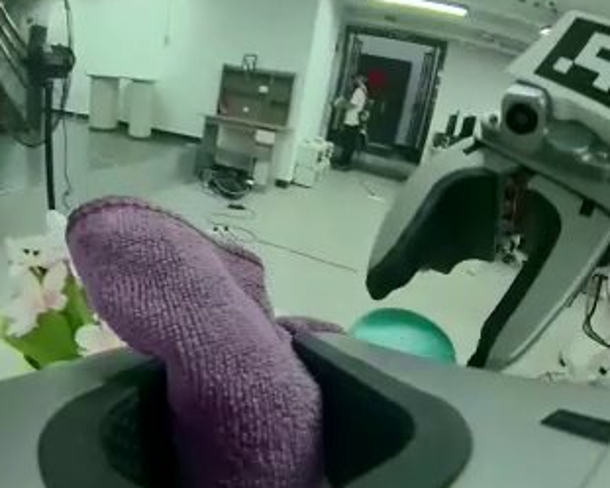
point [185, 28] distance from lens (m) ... 2.82
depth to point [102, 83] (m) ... 2.88
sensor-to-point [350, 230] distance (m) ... 2.77
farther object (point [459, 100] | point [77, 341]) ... point [459, 100]
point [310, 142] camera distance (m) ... 3.56
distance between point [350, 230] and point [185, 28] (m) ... 3.10
